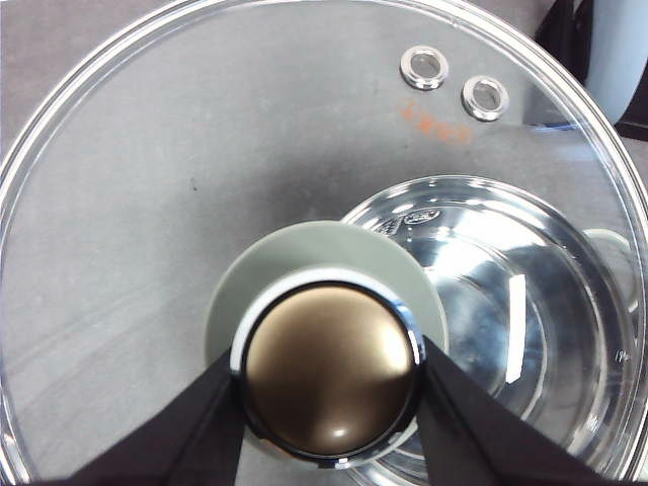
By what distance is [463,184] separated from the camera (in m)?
0.357

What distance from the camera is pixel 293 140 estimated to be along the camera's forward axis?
1.716ft

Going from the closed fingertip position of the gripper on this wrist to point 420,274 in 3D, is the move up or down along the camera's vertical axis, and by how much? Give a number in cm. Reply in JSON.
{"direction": "up", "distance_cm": 2.1}

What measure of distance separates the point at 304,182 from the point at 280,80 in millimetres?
134

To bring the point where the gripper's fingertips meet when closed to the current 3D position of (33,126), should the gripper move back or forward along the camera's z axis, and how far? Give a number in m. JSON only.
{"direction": "forward", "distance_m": 0.022}

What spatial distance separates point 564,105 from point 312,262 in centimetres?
12.8

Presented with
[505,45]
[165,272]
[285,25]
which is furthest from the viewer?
[285,25]

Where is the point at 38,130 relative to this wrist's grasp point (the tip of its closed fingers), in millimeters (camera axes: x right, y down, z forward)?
(-94, -66, 23)

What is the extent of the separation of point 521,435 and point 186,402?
6.1 cm

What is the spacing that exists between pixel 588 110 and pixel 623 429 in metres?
0.150

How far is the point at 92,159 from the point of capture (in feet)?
1.709

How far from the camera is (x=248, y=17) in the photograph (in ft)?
1.868

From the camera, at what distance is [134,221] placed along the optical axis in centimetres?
50.0

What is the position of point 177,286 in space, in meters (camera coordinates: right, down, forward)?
(-0.160, 0.044, 0.480)

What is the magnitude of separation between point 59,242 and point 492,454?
528 millimetres

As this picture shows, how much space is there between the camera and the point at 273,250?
0.409 ft

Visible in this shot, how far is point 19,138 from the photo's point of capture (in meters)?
0.146

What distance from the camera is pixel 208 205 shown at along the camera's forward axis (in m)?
0.504

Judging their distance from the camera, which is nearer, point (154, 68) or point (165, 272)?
point (165, 272)

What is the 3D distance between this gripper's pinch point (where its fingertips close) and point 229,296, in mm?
32

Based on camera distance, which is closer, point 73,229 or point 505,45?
point 505,45

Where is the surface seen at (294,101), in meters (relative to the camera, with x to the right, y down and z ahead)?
(-0.044, -0.166, 0.537)

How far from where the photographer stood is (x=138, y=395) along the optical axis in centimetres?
45.0

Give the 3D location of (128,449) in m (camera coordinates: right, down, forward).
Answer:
(-0.033, 0.033, 0.075)

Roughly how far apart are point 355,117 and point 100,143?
0.959 ft

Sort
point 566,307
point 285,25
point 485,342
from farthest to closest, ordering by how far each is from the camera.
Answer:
1. point 285,25
2. point 485,342
3. point 566,307
